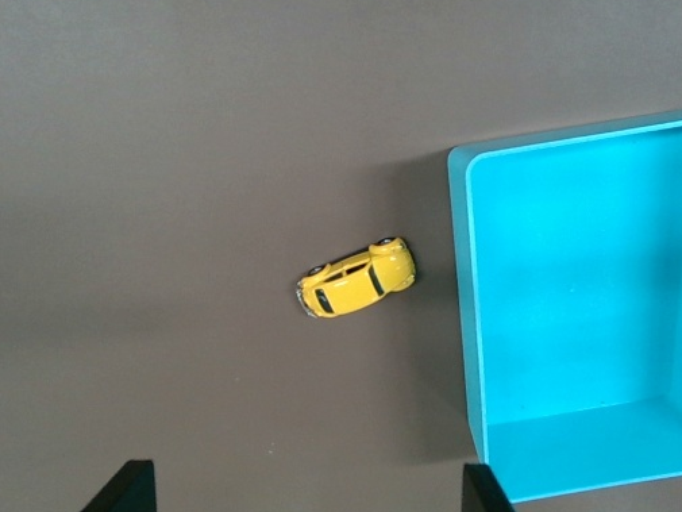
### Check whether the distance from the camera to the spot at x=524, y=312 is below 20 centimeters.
no

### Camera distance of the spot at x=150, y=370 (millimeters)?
515 millimeters

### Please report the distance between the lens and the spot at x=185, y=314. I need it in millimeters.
497 millimeters

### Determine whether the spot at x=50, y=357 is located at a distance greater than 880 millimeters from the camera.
no

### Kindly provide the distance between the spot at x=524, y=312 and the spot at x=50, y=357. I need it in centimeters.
46.7 centimeters

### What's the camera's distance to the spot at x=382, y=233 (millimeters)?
482 millimeters

